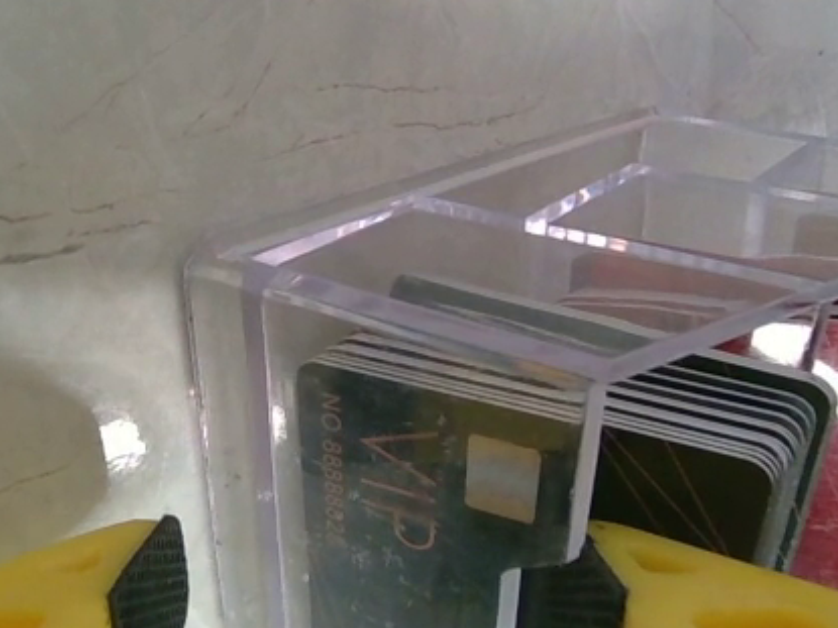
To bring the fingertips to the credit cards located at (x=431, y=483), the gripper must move 8 mm to the right, 10 mm up and 3 mm forward.
